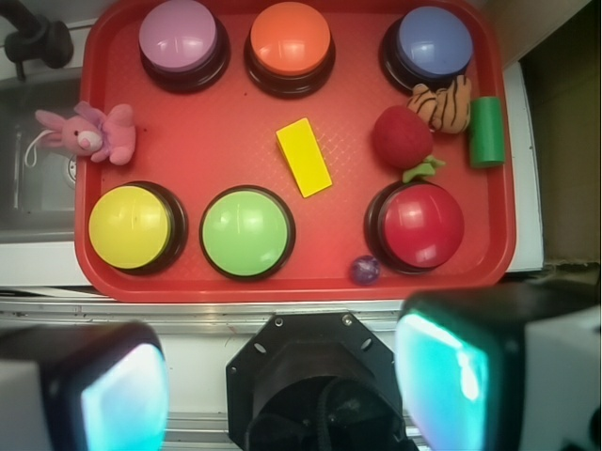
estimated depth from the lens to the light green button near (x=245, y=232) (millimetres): 253
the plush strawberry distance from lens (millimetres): 257
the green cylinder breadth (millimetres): 30
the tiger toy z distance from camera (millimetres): 262
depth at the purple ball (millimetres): 270
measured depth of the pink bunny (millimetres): 252
